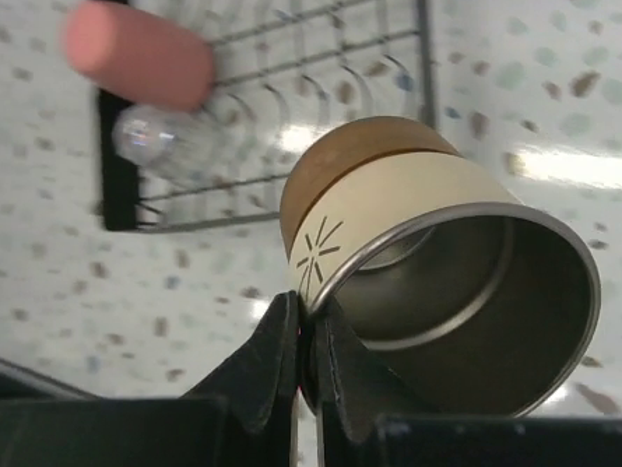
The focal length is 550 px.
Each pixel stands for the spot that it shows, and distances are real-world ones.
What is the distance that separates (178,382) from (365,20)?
36.6cm

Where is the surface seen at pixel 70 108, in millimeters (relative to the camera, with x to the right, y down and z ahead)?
(-259, -135, 593)

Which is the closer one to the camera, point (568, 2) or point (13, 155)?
point (568, 2)

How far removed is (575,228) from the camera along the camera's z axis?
1.234 feet

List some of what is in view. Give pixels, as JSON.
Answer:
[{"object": "clear glass cup", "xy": [153, 136]}]

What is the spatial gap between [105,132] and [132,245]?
0.12 meters

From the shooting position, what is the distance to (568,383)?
37.5cm

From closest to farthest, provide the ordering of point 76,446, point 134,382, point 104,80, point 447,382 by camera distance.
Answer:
point 76,446 → point 447,382 → point 104,80 → point 134,382

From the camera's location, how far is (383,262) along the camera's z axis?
187mm

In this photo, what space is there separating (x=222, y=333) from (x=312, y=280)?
388mm

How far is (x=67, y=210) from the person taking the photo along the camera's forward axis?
59.1 cm

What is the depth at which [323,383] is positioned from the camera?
3.41 inches

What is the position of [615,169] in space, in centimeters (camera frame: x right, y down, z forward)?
(20.4, -4.3, 36.6)

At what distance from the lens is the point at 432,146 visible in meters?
0.15

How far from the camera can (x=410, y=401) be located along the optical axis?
0.08m

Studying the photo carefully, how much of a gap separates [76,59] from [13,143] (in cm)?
28.6

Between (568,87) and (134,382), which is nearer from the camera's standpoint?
(568,87)

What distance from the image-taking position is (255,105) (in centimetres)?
49.0
